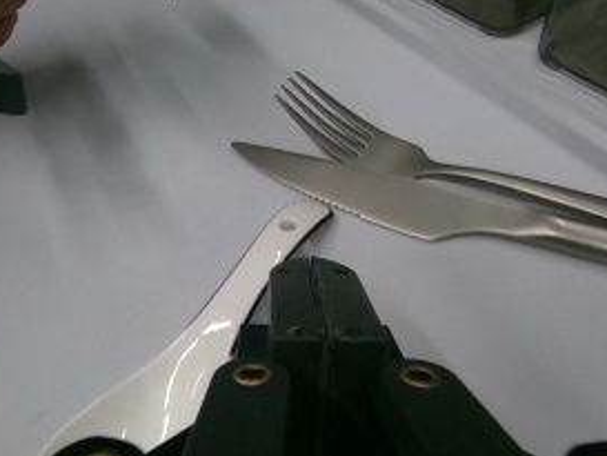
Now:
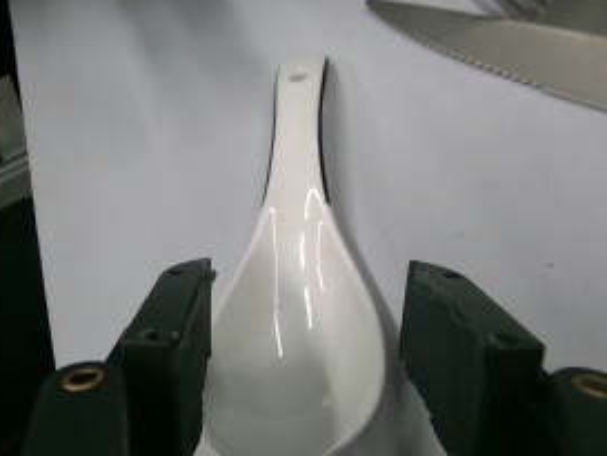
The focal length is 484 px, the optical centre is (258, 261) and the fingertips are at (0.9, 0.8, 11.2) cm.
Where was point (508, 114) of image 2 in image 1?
[337, 238]
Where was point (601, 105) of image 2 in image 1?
[401, 230]
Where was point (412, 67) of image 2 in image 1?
[266, 199]
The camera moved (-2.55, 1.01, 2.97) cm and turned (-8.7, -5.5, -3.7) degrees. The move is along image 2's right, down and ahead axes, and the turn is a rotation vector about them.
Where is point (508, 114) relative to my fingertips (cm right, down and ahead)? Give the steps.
In image 1: (337, 238)
Lens distortion: small
With the camera's turn undone = (337, 238) rotated by (8.7, 5.5, 3.7) degrees = (391, 169)
Parallax in x = 391 - 508 = -117 px
Pixels from centre = 391 - 258 = 133 px
Depth = (focal length * move right - pixels from centre * move ahead) / parallax = (484 * (-2.55) - 133 * 2.97) / (-117) = (-1234.2 - 395.01) / (-117) = -1629.21 / (-117) = 13.9 cm
Right of the camera = (x - centre x) * depth / focal length = (508 - 258) * 13.9 / 484 = 7.2 cm
Down from the camera = (y - centre y) * depth / focal length = (114 - 261) * 13.9 / 484 = -4.2 cm
From the fingertips = (right, down, depth) - fingertips = (7.2, -4.2, 13.9) - (0.9, 0.8, 11.2) = (6.3, -5.0, 2.7) cm
Would closing now pinch that exact spot? no
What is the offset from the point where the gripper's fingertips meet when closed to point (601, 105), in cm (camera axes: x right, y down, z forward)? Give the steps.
In image 1: (401, 230)
Lens distortion: small
With the camera's turn undone = (401, 230) rotated by (8.7, 5.5, 3.7) degrees = (461, 164)
Parallax in x = 461 - 601 = -140 px
Pixels from centre = 461 - 258 = 203 px
Depth = (focal length * move right - pixels from centre * move ahead) / parallax = (484 * (-2.55) - 203 * 2.97) / (-140) = (-1234.2 - 602.91) / (-140) = -1837.11 / (-140) = 13.1 cm
Right of the camera = (x - centre x) * depth / focal length = (601 - 258) * 13.1 / 484 = 9.3 cm
Down from the camera = (y - centre y) * depth / focal length = (105 - 261) * 13.1 / 484 = -4.2 cm
From the fingertips = (right, down, depth) - fingertips = (9.3, -4.2, 13.1) - (0.9, 0.8, 11.2) = (8.4, -5.0, 1.9) cm
Would closing now pinch that exact spot? no
